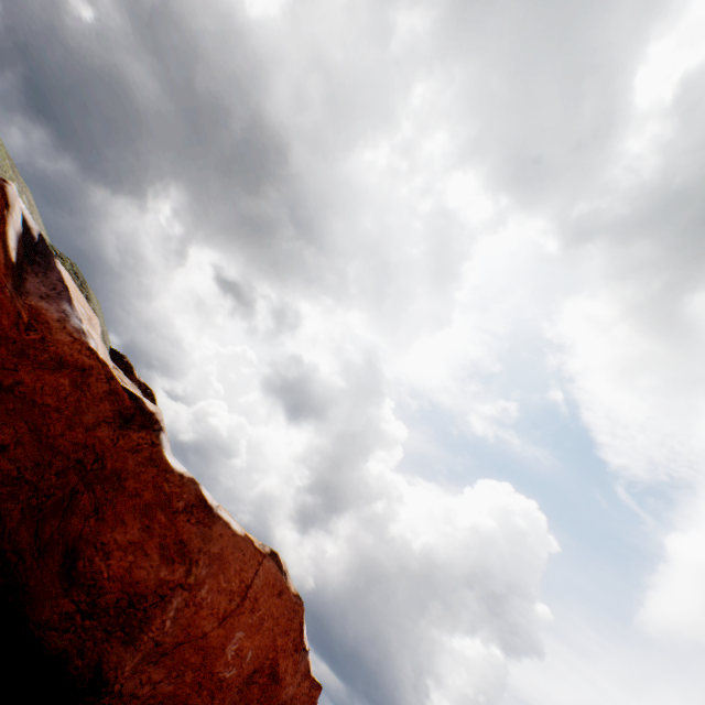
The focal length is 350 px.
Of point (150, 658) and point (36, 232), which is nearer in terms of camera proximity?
point (150, 658)

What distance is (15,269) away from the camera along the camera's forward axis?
1341 centimetres

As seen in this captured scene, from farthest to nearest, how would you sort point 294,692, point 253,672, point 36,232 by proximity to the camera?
point 294,692 > point 253,672 > point 36,232

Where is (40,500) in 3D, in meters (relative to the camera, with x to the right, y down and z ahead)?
(-11.97, 5.68, 13.51)

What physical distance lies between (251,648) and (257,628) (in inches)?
38.3

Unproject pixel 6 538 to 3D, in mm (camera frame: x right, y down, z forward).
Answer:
(-12953, 6940, 13180)

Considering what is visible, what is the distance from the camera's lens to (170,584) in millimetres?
13664

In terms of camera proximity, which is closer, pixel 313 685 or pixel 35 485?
pixel 35 485

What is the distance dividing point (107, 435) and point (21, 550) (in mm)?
4979

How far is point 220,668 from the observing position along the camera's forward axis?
51.0 ft

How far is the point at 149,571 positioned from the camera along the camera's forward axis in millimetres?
13336

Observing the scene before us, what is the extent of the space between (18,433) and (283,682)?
18021mm

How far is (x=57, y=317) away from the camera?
13625 mm

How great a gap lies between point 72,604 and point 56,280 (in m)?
12.6

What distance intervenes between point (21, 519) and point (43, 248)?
35.5 feet

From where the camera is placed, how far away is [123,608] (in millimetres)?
13305

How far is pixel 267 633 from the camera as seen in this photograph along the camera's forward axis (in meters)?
17.0

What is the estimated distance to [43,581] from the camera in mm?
13055

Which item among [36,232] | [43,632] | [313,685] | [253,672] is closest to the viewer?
[43,632]

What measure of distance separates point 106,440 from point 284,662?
14987mm

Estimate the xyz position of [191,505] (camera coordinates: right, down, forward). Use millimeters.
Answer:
(-6391, 6042, 13961)

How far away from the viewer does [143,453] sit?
46.0 feet

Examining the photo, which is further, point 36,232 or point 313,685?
point 313,685
